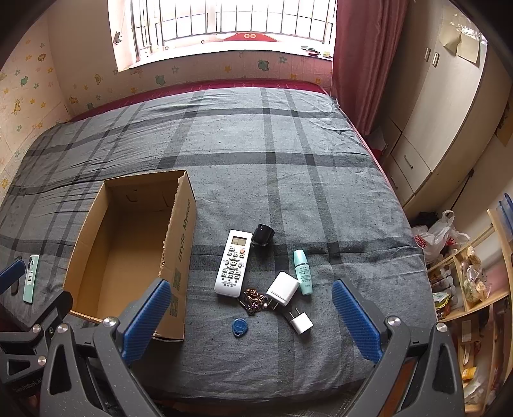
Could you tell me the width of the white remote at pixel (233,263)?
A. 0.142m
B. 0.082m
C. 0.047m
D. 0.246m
C
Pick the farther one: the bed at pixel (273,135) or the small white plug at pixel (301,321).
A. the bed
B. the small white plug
A
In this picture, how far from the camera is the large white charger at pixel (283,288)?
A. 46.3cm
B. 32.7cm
B
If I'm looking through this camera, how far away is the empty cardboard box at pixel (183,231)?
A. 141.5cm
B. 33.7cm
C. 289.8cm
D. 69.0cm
B
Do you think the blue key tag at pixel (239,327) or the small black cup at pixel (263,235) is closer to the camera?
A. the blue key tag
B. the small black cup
A
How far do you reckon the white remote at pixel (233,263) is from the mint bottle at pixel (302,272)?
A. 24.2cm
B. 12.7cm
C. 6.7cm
B
